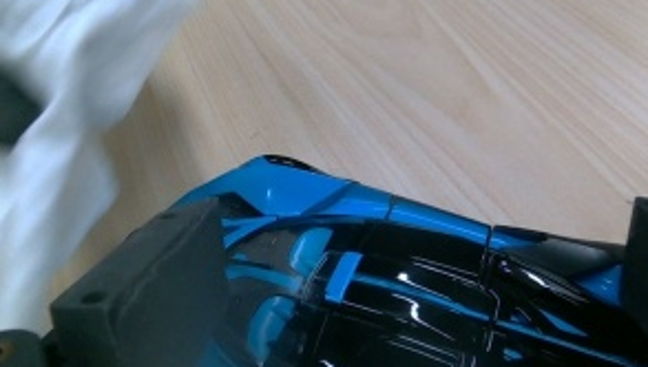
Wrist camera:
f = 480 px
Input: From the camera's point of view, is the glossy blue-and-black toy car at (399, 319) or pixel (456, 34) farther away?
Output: Pixel (456, 34).
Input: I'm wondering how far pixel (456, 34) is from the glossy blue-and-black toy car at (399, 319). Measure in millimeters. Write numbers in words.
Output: One hundred fifty-three millimetres.
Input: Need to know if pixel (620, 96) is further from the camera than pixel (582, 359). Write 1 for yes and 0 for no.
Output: 1
